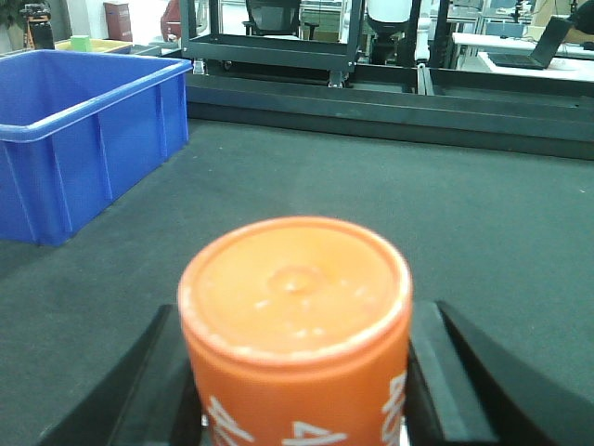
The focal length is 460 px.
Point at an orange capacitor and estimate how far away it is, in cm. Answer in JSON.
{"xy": [295, 317], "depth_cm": 7.8}
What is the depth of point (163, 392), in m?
0.094
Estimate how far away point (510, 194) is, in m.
0.822
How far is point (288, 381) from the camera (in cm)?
7.3
